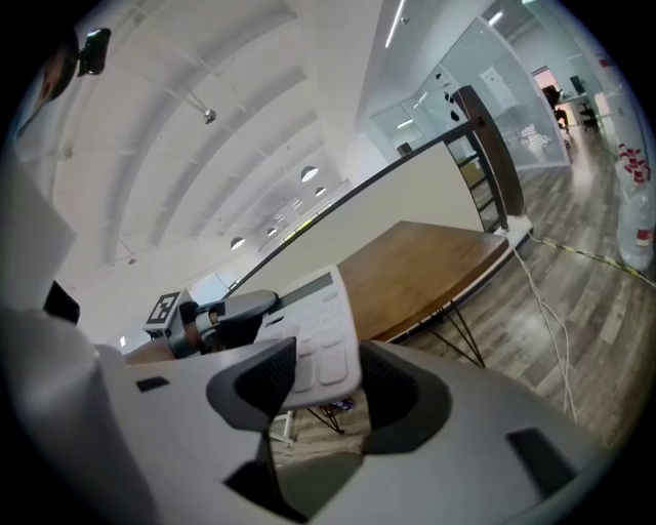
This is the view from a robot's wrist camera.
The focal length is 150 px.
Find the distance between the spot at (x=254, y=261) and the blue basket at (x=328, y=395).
I can't answer that: there isn't a blue basket in the photo.
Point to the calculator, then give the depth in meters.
(x=313, y=334), 0.1 m
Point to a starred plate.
I don't see the starred plate anywhere in the frame.
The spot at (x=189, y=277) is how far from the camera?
Roughly 4.5 m.
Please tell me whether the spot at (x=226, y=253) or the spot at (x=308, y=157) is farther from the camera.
The spot at (x=226, y=253).
